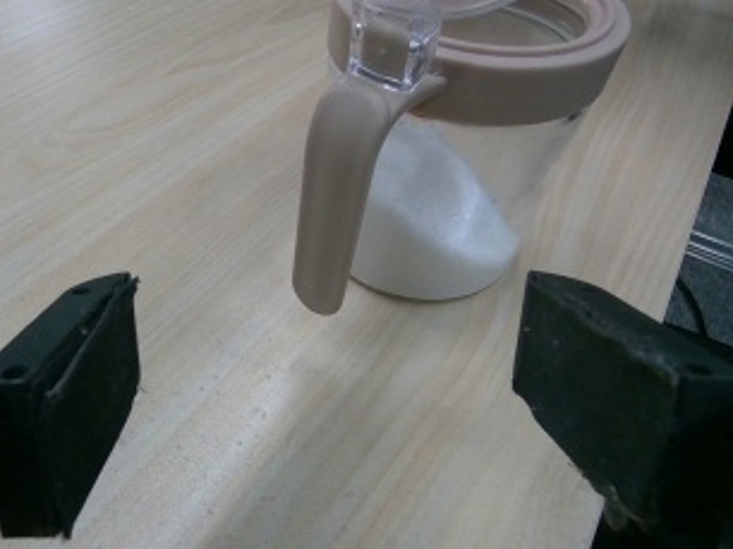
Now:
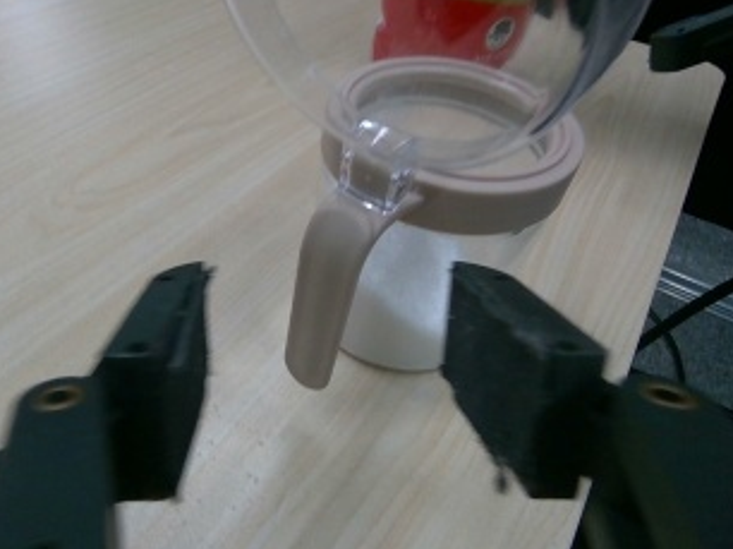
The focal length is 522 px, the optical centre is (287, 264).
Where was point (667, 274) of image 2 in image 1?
[692, 235]
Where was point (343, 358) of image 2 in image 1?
[355, 287]
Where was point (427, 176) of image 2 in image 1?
[449, 52]
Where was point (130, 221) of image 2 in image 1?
[126, 158]
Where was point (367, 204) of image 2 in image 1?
[382, 85]
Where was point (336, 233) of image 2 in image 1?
[346, 121]
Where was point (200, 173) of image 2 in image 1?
[199, 110]
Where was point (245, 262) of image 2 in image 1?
[249, 196]
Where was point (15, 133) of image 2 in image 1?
[4, 75]
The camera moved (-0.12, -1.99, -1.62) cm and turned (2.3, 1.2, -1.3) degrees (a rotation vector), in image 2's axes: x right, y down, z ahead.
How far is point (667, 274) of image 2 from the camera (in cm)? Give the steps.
In image 1: (692, 235)
Lens distortion: small
Corrected for the turn = (692, 235) rotated by (-2.3, -1.2, 1.3) degrees = (675, 265)
Parallax in y = 265 - 274 = -9 px, too small to triangulate
Depth ≈ 104.1 cm
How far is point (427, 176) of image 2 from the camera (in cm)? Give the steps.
In image 1: (449, 52)
Lens distortion: small
Corrected for the turn = (449, 52) rotated by (-2.3, -1.2, 1.3) degrees = (439, 81)
Parallax in y = 81 - 176 = -95 px
Pixels from centre = 81 - 264 = -183 px
Depth = (focal length * move down - pixels from centre * move ahead) / parallax = (522 * (-1.99) - (-183) * (-1.62)) / (-95) = (-1038.78 - 296.46) / (-95) = -1335.24 / (-95) = 14.1 cm
